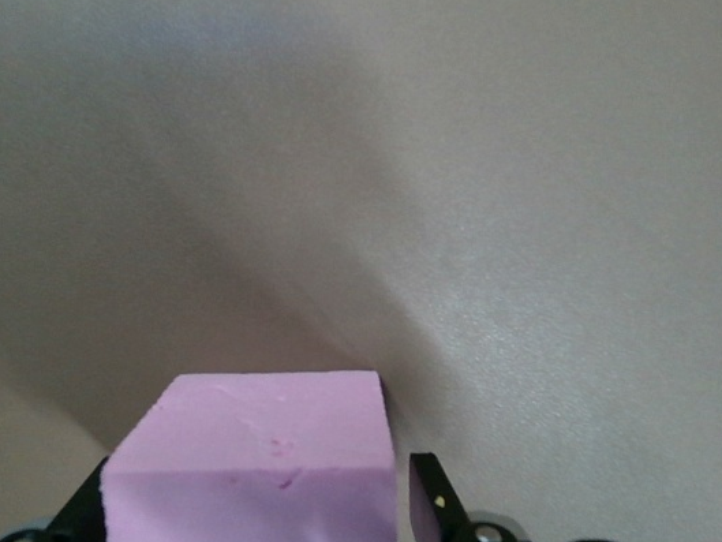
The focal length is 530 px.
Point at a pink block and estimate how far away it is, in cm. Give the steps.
Position in the image: (250, 489)
Edge pixels: (102, 489), (394, 484)
Size in the image = sqrt((394 - 102)^2 + (489 - 484)^2) = 292 px
Real size ≈ 5.9 cm
Depth = focal length * real size / size in the image = 530 * 5.9 / 292 = 10.7 cm
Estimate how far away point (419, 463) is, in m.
0.141
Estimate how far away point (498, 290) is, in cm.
15.8
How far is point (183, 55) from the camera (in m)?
0.151
